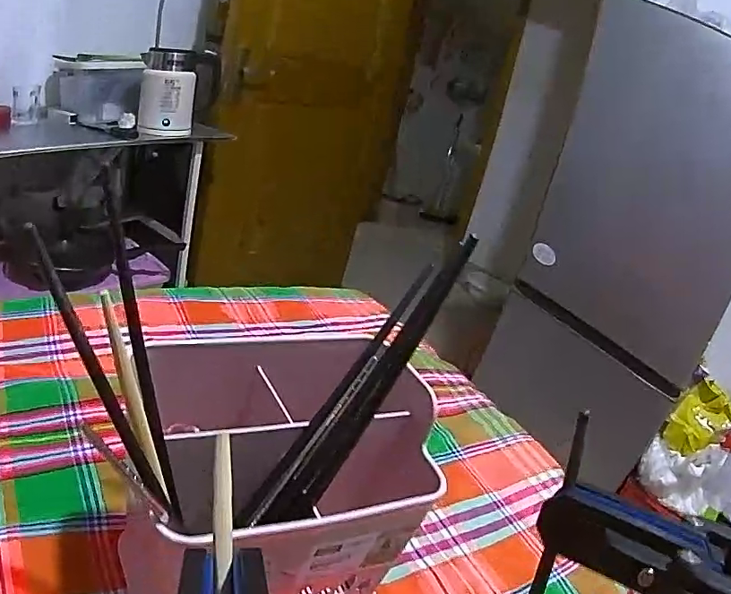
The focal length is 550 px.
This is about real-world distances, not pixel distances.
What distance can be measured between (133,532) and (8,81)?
5.148 ft

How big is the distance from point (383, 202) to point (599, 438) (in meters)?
2.796

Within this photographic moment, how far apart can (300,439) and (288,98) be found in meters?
1.652

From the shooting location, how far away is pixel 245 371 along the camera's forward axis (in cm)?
27.9

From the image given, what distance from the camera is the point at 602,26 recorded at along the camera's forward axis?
107.0 cm

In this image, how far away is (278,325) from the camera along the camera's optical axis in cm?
59.7

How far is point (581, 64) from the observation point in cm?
261.7

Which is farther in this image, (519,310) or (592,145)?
(519,310)

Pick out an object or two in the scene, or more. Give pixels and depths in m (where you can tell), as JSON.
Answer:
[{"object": "pink holder", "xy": [378, 512], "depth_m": 0.236}, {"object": "black chopstick", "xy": [539, 584]}, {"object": "light wooden chopstick", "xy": [223, 502]}]

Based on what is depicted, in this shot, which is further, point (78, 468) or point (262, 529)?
point (78, 468)

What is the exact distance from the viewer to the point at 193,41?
1737 mm

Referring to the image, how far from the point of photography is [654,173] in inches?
42.12

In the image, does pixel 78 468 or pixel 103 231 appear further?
pixel 103 231

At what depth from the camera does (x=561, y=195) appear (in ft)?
3.999

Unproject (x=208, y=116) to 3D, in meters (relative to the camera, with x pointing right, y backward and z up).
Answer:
(-0.425, -1.515, 0.546)

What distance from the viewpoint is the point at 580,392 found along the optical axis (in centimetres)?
123.3

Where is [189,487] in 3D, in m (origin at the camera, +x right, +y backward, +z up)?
(-0.079, -0.231, -0.087)

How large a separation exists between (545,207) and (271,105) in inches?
35.70
